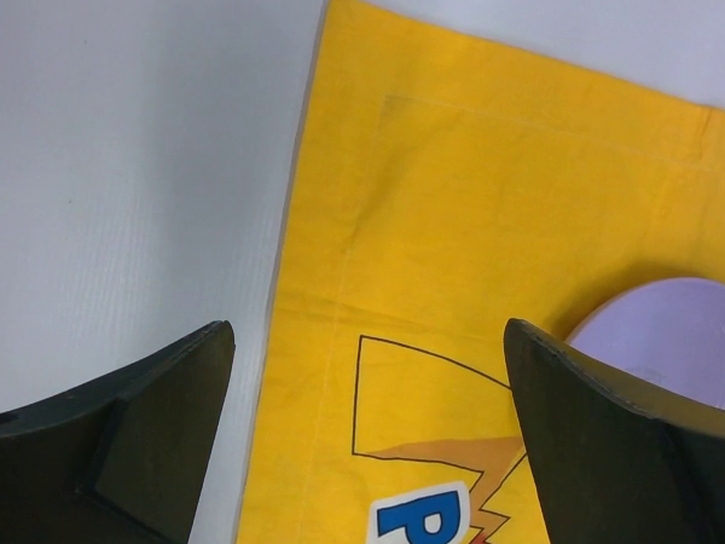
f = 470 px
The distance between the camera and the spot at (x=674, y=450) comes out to 2.6 inches.
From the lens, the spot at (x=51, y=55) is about 9.8 inches away.
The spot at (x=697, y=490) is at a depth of 2.4 inches.
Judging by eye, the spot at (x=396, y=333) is 12.6 inches from the camera.
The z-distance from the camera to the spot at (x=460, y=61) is 11.3 inches.
